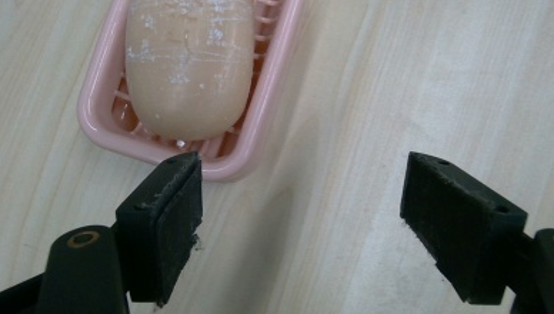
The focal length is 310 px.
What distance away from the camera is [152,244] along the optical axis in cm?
6.7

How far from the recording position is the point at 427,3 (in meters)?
0.172

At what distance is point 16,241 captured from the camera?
17.0 centimetres

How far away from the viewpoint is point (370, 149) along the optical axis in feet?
0.552

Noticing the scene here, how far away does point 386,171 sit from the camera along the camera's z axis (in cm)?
16.8

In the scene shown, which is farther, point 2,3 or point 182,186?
point 2,3

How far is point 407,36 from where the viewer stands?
0.561 feet

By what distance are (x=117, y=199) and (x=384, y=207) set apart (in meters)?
0.145

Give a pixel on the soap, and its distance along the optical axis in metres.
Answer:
(189, 52), 0.127 metres

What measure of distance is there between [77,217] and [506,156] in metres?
0.236

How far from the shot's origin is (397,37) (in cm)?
17.1

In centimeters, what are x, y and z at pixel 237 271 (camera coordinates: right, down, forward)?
(-2.1, 6.2, 16.7)

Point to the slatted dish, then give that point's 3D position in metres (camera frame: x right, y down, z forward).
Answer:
[102,113], at (-0.082, -0.020, 0.144)

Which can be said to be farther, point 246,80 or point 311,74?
point 311,74

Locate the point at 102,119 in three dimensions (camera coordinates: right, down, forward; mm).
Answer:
(-82, -18, 143)

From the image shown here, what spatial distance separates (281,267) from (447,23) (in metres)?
0.163

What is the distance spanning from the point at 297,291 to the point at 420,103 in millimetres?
122

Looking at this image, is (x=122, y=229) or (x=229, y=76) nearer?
(x=122, y=229)

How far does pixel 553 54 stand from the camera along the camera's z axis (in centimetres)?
16.9
